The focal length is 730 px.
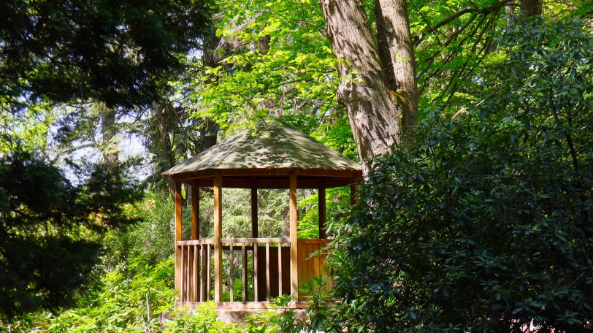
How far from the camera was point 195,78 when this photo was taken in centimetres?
1299

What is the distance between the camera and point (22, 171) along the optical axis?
4.84 meters

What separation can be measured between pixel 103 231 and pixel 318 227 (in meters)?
9.90

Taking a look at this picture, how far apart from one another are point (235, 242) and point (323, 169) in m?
1.73

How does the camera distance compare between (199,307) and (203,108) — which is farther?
(203,108)

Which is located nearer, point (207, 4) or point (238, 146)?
point (207, 4)

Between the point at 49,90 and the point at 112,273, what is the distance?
19.3 ft

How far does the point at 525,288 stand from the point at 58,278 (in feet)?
10.1

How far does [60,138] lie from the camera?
16.9ft

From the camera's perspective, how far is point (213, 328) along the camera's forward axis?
8479 mm

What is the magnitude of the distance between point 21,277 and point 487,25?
27.0 feet

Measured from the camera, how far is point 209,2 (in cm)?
571

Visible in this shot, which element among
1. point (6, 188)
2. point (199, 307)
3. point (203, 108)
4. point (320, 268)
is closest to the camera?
point (6, 188)

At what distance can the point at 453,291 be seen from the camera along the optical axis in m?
4.98

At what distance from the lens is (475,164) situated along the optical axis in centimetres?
533

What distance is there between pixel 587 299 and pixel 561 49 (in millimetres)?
1875

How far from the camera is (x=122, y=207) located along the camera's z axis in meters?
5.75

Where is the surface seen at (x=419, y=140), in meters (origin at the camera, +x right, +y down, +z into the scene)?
(0.97, -0.20, 5.74)

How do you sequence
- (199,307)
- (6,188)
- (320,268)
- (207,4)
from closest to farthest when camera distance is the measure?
(6,188) < (207,4) < (199,307) < (320,268)

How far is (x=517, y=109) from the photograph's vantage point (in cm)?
538

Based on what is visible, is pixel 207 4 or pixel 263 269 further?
pixel 263 269

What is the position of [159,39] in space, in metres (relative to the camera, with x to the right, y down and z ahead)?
(-0.95, -0.88, 5.10)

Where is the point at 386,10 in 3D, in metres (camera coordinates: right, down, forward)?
(1.13, -1.95, 9.20)
